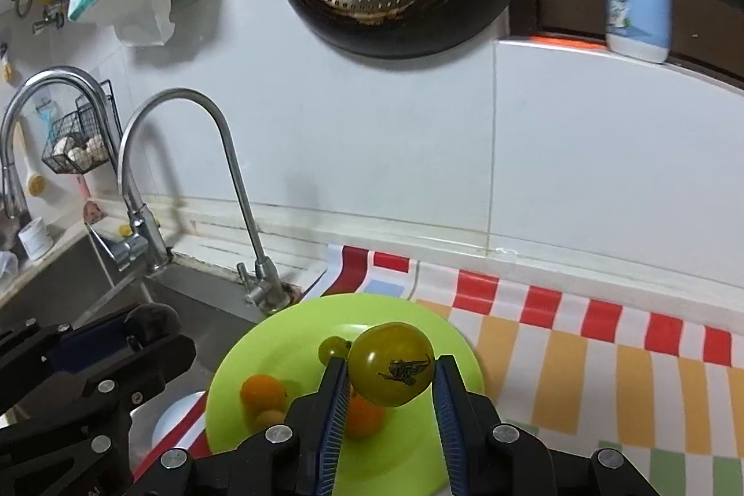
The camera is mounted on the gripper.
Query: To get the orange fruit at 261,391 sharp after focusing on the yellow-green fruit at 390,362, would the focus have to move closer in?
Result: no
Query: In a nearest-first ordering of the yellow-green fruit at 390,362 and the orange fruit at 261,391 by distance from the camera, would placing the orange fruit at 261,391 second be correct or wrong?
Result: correct
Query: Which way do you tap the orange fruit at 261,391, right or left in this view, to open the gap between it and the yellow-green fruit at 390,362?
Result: left
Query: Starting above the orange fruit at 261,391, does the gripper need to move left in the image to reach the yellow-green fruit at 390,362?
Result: no
